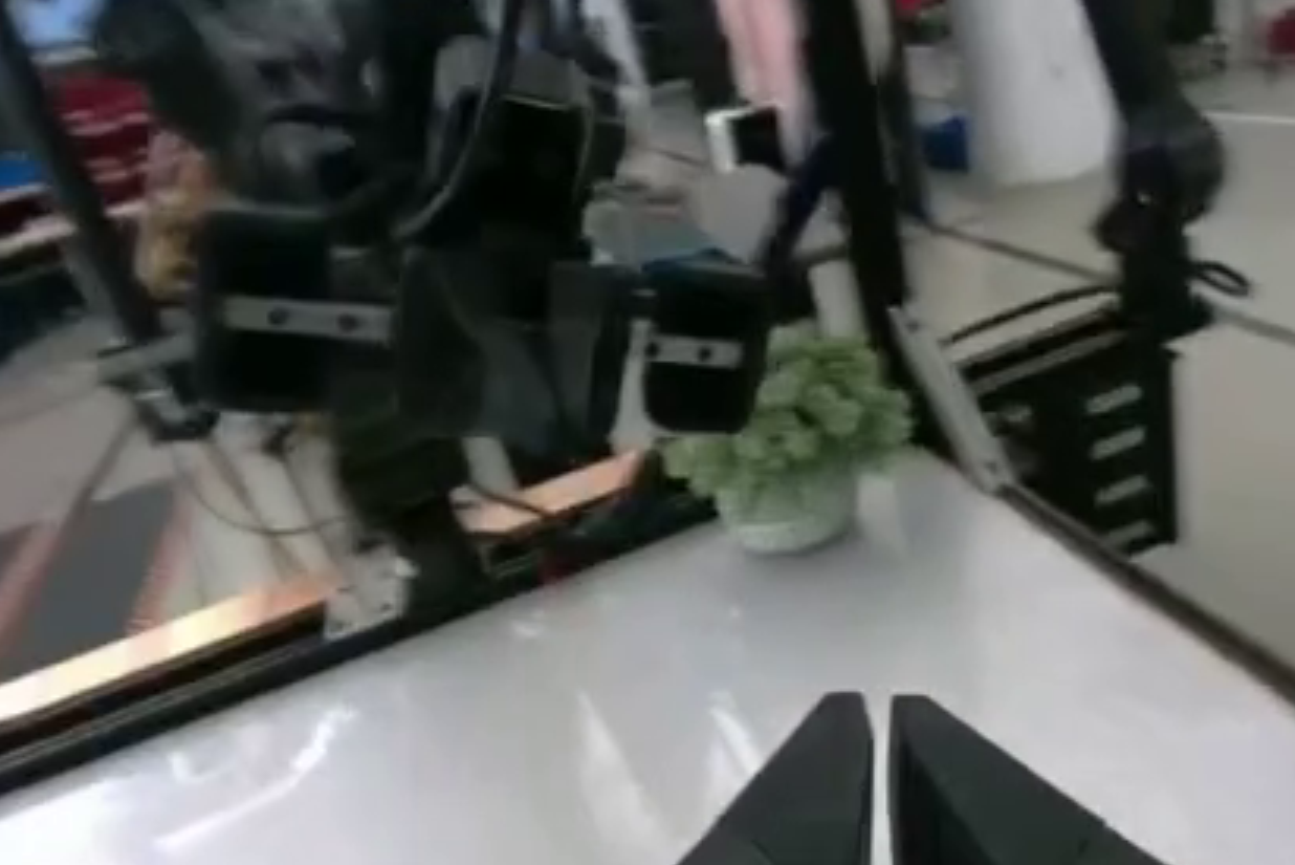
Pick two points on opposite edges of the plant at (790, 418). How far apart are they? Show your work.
True span ≈ 13.9 cm
Edge pixels: (668, 463), (884, 384)
Span in the image = √((884 − 668)² + (463 − 384)²) = 230 px
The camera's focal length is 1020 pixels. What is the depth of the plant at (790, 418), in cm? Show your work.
Distance from the camera = focal length × true span / span in the image = 1020 × 13.9 / 230 = 61.6 cm
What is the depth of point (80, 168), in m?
0.902
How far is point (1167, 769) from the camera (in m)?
0.440
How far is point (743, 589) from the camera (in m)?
0.644
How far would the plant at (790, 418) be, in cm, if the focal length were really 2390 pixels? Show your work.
Distance from the camera = focal length × true span / span in the image = 2390 × 13.9 / 230 = 144.4 cm
